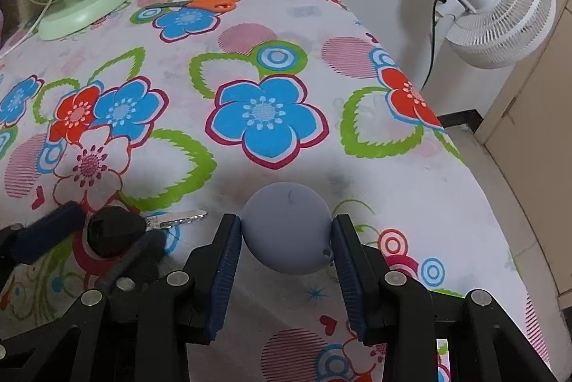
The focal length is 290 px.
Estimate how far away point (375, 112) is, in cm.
20.2
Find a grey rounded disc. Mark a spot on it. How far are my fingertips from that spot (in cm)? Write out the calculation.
Where the fingertips would meet: pixel (288, 229), depth: about 12.9 cm
Grey rounded disc: pixel (286, 221), depth: about 11.8 cm
Forward = object depth - fingertip depth = 11.8 - 12.9 = -1.1 cm
Right of the fingertips: about -0.1 cm
Down from the fingertips: about -0.7 cm
Total distance = sqrt(forward^2 + right^2 + down^2) = sqrt((-1.1)^2 + (-0.1)^2 + (-0.7)^2) = 1.3 cm
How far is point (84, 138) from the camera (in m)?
0.186
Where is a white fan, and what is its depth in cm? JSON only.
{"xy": [500, 11], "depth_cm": 38.2}
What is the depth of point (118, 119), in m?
0.197
